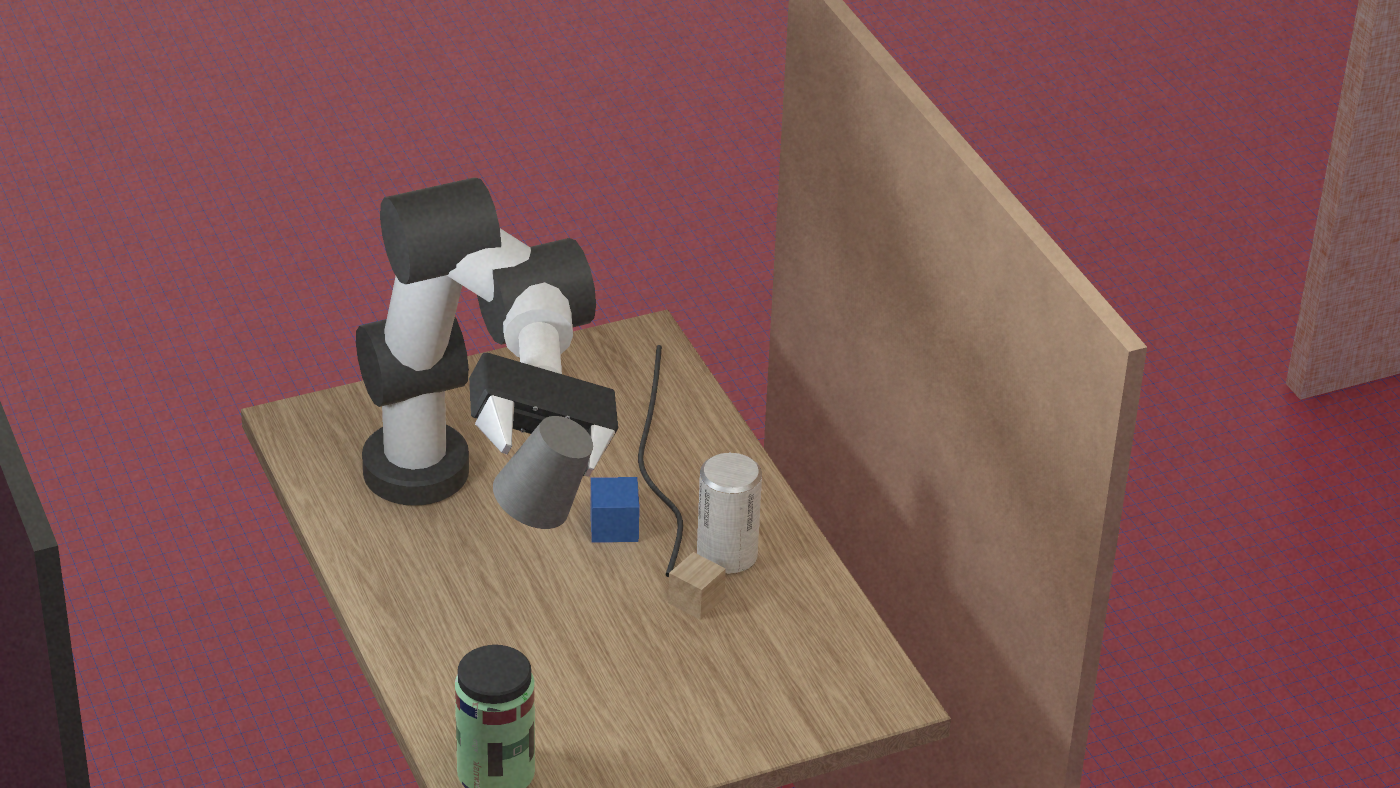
<question>What's the distance from my viewpoint to the jar located at <495, 718>? I need it in cm. No need to be exact. Answer in a sentence.</question>
<answer>It's roughly 294 centimetres from the lens.</answer>
<question>What's the depth to the block located at <614, 509>? I need it in cm. No need to be exact. Tell me briefly.</question>
<answer>Close to 329 centimetres.</answer>
<question>Need depth of the can located at <729, 511> from the camera. I need it in cm. No need to be exact. Tell me briefly.</question>
<answer>Depth: 323 centimetres.</answer>
